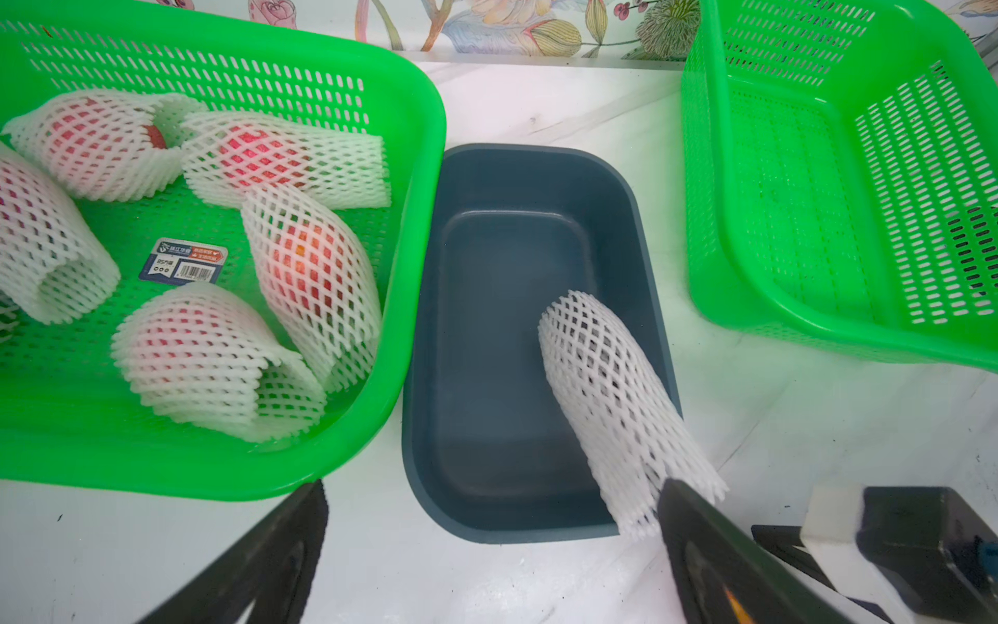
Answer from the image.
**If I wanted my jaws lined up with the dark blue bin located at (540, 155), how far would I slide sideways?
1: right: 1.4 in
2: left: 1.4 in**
1

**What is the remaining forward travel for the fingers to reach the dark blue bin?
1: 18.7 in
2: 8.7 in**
2

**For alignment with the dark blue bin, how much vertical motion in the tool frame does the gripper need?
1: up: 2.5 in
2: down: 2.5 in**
1

